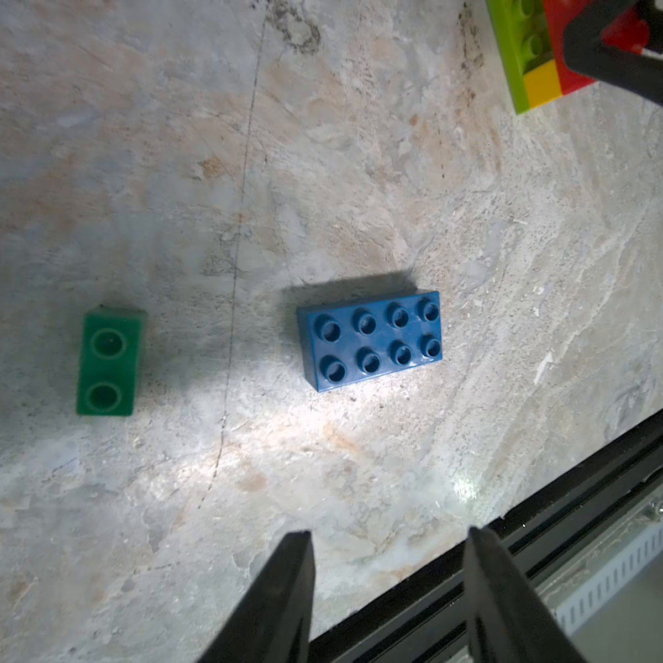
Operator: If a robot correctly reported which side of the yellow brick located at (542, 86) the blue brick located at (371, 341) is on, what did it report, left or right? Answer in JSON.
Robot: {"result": "left"}
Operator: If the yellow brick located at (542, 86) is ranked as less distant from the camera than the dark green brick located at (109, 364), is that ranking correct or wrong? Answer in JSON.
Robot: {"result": "wrong"}
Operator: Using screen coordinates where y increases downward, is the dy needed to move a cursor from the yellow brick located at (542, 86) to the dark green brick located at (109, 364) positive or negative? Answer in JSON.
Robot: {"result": "positive"}
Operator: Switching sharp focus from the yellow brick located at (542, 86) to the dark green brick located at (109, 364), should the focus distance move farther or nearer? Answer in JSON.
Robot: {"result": "nearer"}
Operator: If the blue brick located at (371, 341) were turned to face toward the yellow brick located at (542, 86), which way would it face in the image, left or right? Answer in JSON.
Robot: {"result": "right"}
